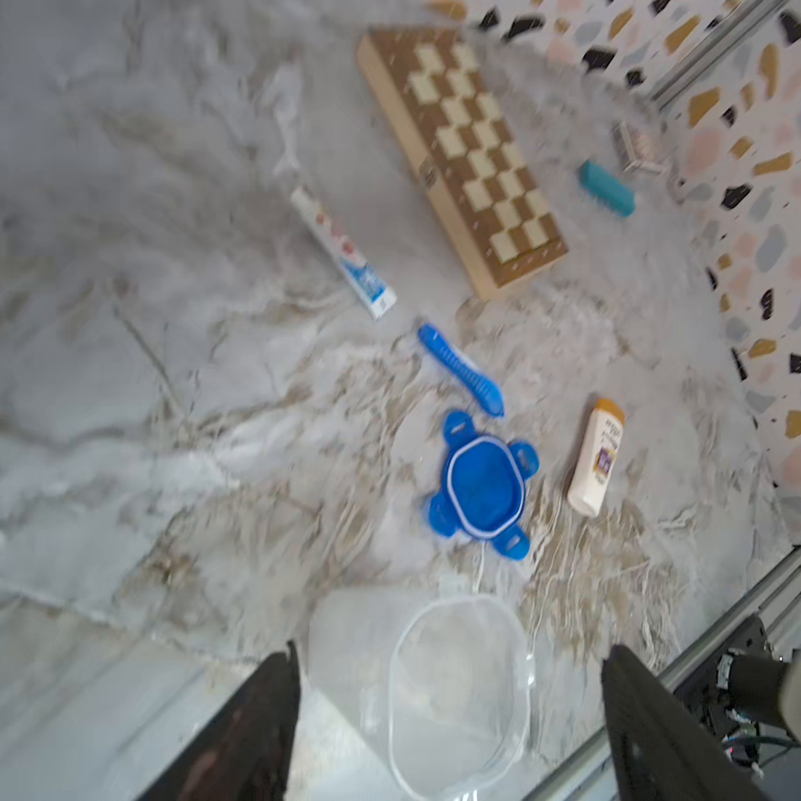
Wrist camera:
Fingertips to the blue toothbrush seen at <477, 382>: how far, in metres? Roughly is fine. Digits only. 0.32
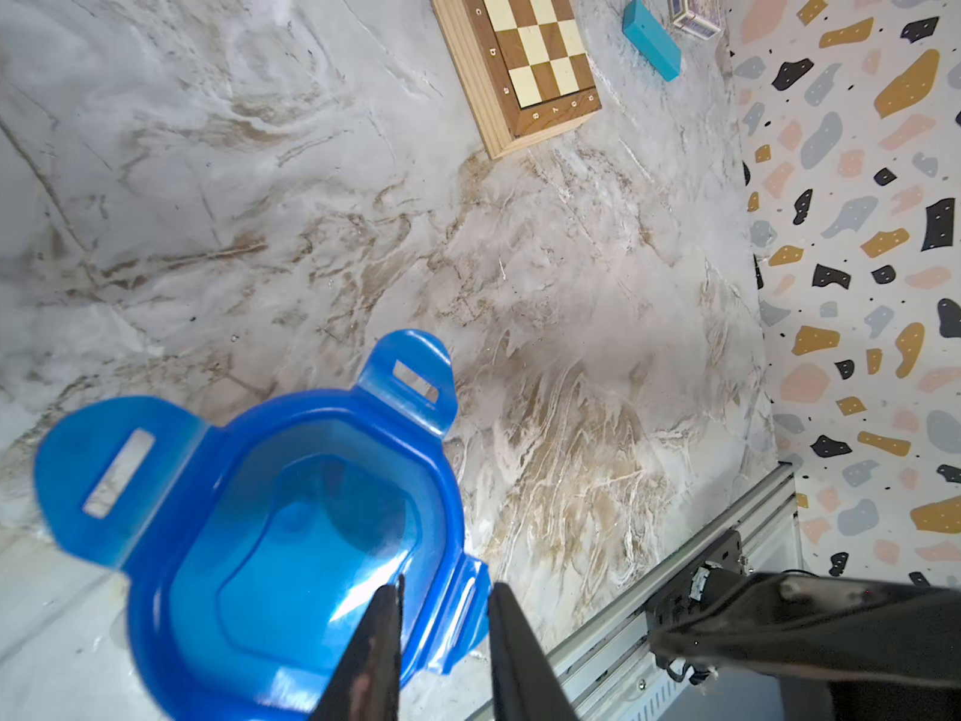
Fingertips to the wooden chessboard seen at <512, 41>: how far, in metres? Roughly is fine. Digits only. 0.36
